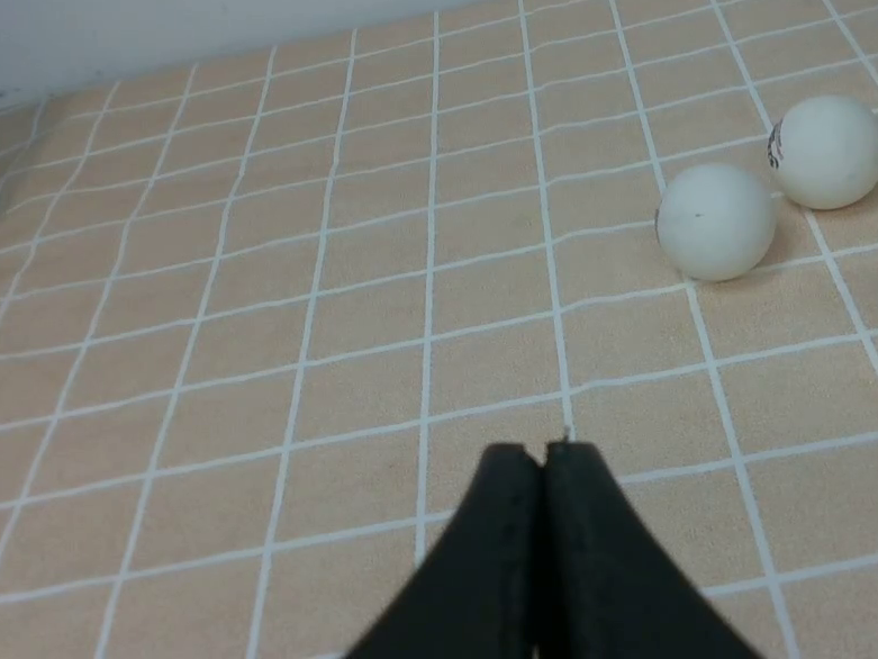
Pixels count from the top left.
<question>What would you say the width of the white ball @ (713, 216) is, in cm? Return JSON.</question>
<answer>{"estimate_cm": 3.8}</answer>
